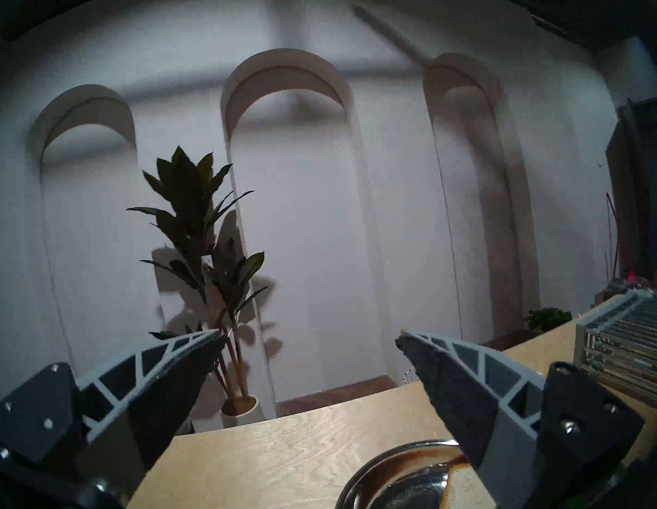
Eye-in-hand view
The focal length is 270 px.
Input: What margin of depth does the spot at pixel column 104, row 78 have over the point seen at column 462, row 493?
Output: Roughly 3.4 feet.
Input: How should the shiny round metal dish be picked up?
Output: Grip its rim, keeping it level
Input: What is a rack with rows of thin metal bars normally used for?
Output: Holding or draining items
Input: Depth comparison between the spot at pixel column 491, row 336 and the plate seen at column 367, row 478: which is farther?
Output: The spot at pixel column 491, row 336.
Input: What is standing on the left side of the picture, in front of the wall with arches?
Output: It is a tall potted plant with dark green leaves.
